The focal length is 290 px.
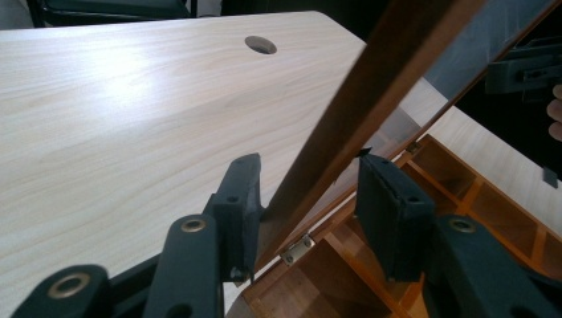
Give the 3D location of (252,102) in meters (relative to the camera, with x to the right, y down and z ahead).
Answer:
(-0.033, -0.066, 0.334)

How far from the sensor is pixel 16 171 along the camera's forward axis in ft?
0.658

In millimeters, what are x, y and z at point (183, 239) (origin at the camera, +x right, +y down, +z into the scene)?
(-22, 18, 64)

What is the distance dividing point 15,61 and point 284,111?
0.263 meters

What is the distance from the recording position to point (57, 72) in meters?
0.273

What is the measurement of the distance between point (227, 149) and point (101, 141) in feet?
0.345

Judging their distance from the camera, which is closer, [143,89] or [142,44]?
[143,89]

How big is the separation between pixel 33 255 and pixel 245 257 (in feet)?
0.566

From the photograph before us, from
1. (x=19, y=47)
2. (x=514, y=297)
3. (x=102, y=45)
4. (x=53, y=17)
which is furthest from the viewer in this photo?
(x=53, y=17)

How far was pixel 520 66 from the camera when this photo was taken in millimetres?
208

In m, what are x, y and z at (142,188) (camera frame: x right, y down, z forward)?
(-0.107, 0.023, 0.221)

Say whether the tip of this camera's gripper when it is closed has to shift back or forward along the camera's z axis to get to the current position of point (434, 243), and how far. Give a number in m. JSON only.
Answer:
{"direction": "back", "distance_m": 0.045}

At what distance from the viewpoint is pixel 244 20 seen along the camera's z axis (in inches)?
18.51

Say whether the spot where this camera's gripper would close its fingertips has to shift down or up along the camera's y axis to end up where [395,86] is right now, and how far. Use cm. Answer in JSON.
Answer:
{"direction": "up", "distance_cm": 2.0}

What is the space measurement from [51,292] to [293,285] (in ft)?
0.589

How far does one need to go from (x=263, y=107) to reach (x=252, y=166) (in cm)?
24.6

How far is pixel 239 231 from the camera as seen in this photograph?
73 millimetres

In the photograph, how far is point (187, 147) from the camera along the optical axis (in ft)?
0.857

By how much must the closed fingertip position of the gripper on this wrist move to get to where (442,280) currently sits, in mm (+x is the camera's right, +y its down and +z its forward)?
(28, 21, -48)

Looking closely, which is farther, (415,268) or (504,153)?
(504,153)

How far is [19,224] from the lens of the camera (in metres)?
0.180

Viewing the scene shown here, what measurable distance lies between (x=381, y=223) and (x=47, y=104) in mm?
290

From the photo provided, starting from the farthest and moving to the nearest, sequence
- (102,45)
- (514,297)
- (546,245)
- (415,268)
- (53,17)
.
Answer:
(53,17) > (102,45) > (546,245) > (415,268) > (514,297)

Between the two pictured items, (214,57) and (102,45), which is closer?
(102,45)

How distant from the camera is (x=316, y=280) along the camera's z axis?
0.210 m

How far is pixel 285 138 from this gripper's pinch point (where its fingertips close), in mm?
199

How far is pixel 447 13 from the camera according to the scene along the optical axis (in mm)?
41
